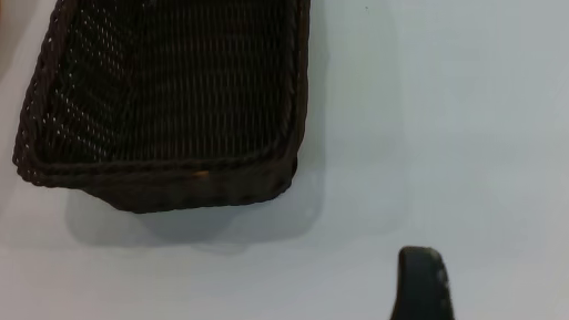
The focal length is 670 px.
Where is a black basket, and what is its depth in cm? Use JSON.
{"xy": [179, 171], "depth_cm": 42.1}
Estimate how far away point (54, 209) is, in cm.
51.3
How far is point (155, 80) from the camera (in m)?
0.572
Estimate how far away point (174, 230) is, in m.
0.500
